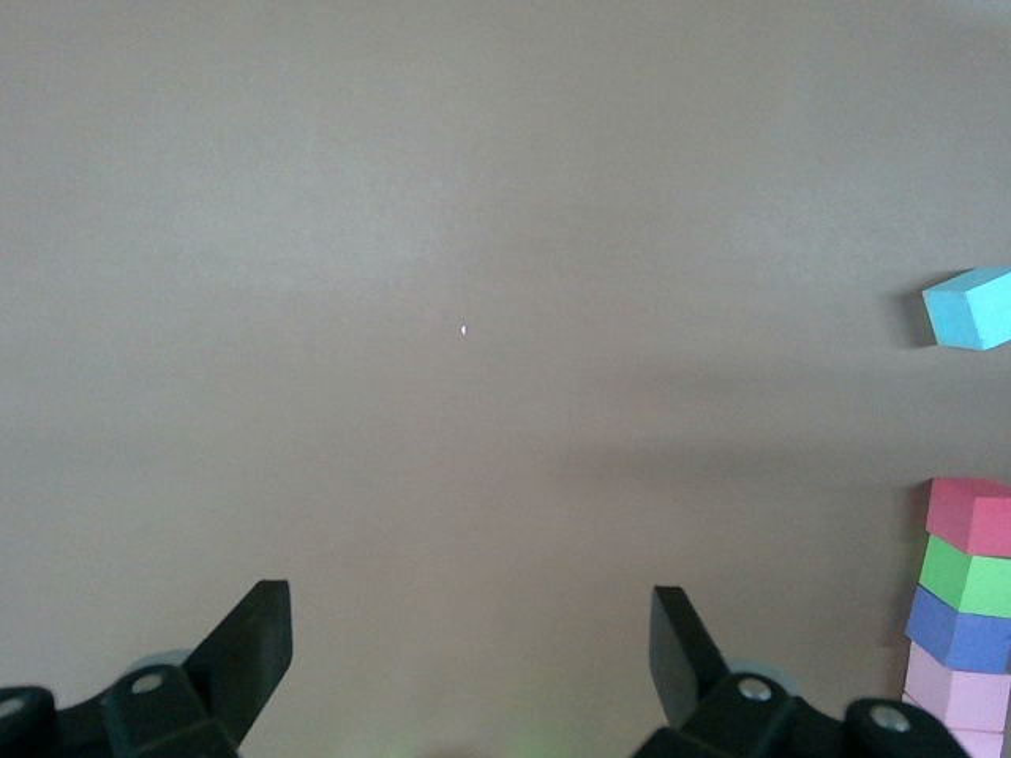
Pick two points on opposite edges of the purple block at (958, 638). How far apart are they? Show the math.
Actual size: about 5.9 cm
Endpoints: (948, 667), (968, 614)
Size in the image = sqrt((968 - 948)^2 + (667 - 614)^2) = 57 px
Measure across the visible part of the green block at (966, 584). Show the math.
Actual size: about 5.9 cm
Endpoints: (958, 611), (976, 556)
Size in the image = sqrt((976 - 958)^2 + (611 - 556)^2) = 58 px
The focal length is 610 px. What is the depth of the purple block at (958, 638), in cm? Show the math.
Depth = focal length * actual size / size in the image = 610 * 5.9 / 57 = 63.1 cm
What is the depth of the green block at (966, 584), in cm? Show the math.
Depth = focal length * actual size / size in the image = 610 * 5.9 / 58 = 62.1 cm
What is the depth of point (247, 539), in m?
0.651
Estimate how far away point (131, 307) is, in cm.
61.3
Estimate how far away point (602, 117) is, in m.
0.583
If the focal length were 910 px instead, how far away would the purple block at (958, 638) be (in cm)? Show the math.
Depth = focal length * actual size / size in the image = 910 * 5.9 / 57 = 94.2 cm
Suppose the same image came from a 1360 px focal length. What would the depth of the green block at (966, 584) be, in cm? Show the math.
Depth = focal length * actual size / size in the image = 1360 * 5.9 / 58 = 138.3 cm
